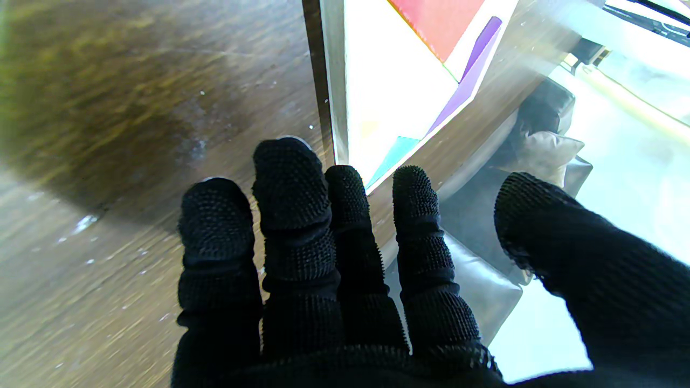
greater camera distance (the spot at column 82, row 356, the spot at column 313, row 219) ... The spot at column 82, row 356.
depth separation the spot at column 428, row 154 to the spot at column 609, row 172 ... 337 mm.
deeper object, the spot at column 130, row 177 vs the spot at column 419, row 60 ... The spot at column 419, row 60.
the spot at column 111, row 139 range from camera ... 73 mm.
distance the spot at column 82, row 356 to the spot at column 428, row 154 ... 301 mm.
